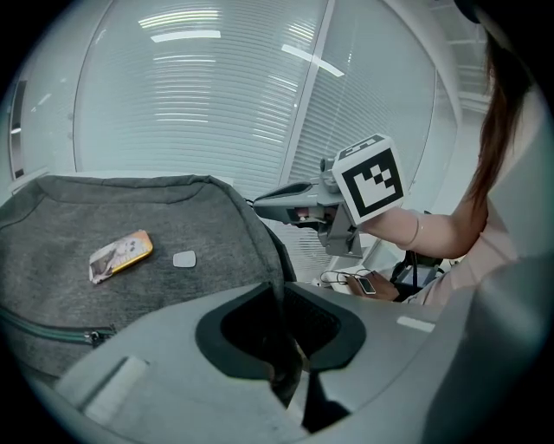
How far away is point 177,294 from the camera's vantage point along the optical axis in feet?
0.274

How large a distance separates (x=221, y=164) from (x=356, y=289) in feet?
3.338

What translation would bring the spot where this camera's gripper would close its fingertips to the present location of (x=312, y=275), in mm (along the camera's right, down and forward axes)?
(262, 371, 837)

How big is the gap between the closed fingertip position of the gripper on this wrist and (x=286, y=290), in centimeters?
1.6

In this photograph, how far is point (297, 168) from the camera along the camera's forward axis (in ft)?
1.835

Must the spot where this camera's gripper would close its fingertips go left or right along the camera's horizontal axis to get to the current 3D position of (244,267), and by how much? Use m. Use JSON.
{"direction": "left", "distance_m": 0.038}

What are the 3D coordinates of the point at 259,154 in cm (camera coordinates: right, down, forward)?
(-7.2, -26.4, 49.0)

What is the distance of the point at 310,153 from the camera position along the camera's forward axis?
1.756ft

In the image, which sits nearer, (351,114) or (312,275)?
(351,114)

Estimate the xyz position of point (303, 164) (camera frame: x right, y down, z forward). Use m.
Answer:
(0.118, -0.253, 0.556)

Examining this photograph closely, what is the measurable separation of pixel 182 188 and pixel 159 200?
0.040 metres

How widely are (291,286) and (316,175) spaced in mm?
598

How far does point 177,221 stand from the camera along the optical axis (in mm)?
138

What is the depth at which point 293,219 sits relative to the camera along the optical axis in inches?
6.75

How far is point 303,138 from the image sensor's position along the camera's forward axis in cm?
49.5

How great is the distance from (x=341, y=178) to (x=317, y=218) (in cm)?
6.6

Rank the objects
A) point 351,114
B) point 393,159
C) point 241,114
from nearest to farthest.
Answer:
point 393,159
point 241,114
point 351,114

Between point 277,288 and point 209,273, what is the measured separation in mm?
64

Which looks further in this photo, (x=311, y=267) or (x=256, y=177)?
(x=311, y=267)

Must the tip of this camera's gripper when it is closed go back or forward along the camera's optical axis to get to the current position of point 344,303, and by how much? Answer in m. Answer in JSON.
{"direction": "back", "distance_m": 0.049}

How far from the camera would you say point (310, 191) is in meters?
0.167

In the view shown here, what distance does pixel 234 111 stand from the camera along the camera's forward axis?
382 millimetres

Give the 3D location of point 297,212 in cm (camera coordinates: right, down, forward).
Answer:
(2.6, -1.0, 16.6)

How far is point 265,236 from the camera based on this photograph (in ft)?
0.444

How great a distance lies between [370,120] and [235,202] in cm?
81.5

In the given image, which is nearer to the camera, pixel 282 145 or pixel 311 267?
pixel 282 145

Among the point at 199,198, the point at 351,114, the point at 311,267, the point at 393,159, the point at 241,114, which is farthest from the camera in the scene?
the point at 311,267
